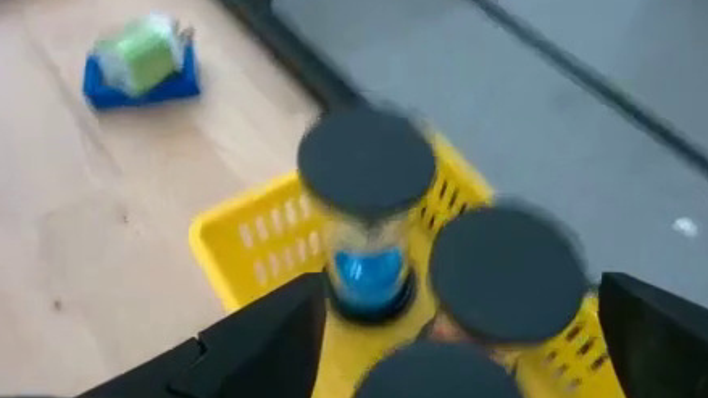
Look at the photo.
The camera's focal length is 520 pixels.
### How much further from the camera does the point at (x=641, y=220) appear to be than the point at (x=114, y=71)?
924mm.

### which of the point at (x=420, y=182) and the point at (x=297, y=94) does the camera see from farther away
The point at (x=297, y=94).

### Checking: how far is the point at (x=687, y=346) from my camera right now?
72mm.

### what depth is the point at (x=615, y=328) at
94mm.

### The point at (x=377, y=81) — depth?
1528mm.

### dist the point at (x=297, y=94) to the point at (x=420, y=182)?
185mm.

